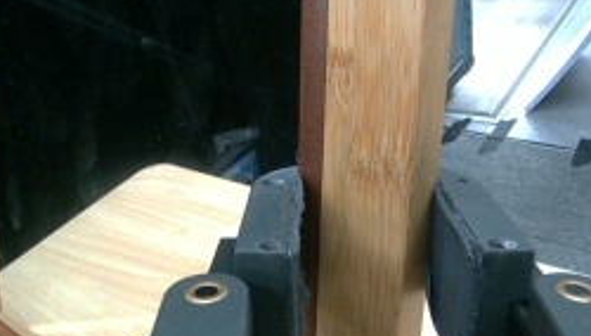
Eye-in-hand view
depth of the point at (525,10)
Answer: Roughly 237.1 centimetres from the viewpoint.
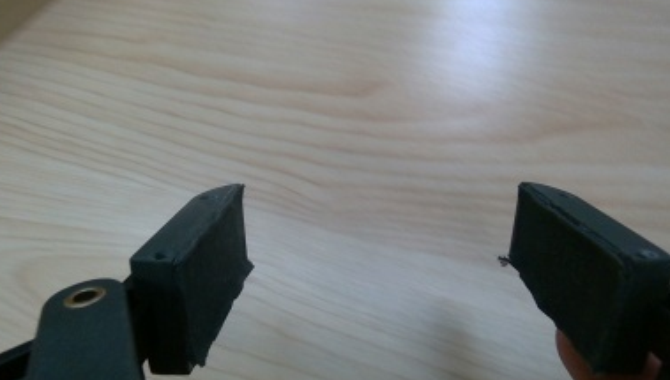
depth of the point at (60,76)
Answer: Roughly 20.2 centimetres from the viewpoint.
